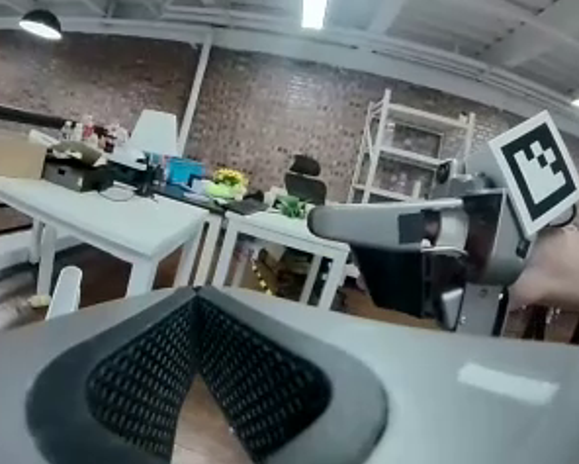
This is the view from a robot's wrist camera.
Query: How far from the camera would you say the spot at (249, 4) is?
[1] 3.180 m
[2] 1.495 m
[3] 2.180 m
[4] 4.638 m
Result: [1] 3.180 m
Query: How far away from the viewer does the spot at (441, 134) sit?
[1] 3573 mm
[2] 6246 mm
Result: [1] 3573 mm
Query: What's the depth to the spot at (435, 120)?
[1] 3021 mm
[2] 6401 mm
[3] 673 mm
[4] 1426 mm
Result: [1] 3021 mm
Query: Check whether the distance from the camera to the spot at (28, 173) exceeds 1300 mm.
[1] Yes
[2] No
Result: [2] No
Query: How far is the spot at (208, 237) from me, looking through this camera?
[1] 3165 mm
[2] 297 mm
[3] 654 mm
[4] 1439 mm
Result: [4] 1439 mm
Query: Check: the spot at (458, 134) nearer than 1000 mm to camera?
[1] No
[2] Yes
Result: [1] No
